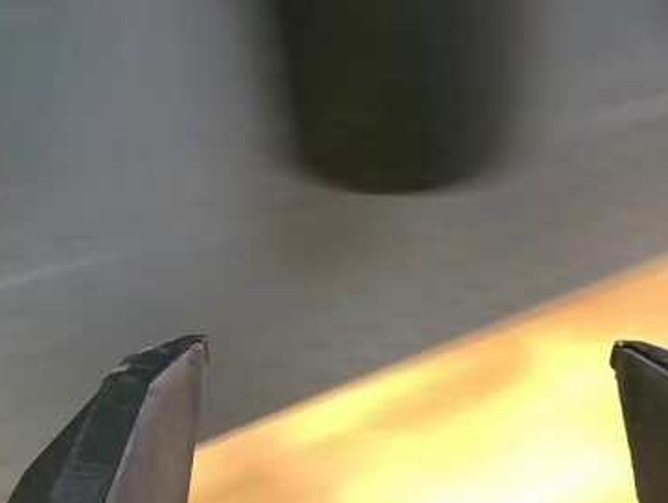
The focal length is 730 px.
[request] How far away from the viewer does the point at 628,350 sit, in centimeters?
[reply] I'd estimate 11.4 cm.
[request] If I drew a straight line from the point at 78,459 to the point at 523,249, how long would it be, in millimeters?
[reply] Just about 287 mm.
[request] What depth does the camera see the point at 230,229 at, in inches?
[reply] It's about 10.4 in away.
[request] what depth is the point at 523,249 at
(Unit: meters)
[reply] Somewhere near 0.349 m.
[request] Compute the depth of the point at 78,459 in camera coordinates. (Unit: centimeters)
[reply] About 9.1 cm.
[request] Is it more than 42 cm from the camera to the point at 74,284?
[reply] no
